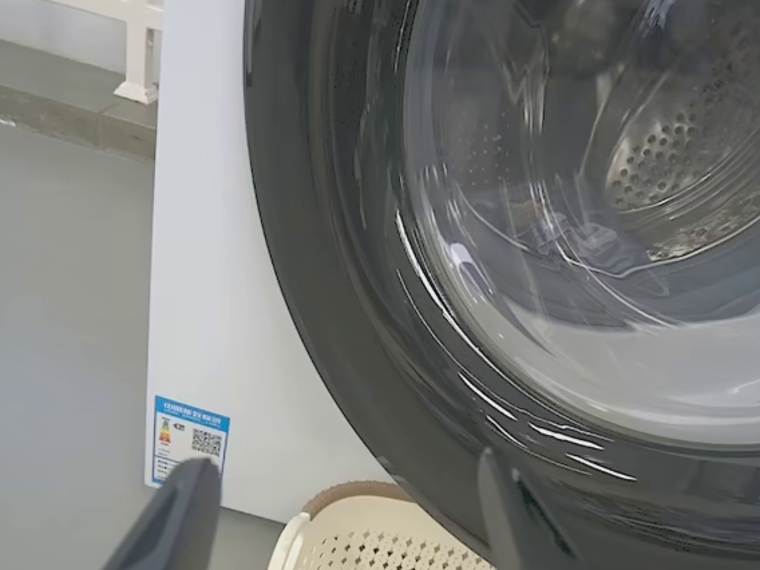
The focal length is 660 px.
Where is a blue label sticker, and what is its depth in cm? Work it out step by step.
Location: (187, 426)
Endpoints: (153, 439), (225, 448)
Size in the image = sqrt((225 - 153)^2 + (448 - 439)^2) = 73 px
True size: about 6.3 cm
Distance from the camera = focal length * true size / size in the image = 660 * 6.3 / 73 = 57.0 cm
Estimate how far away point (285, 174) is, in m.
0.377
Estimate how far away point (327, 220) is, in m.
0.391
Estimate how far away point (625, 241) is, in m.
0.436
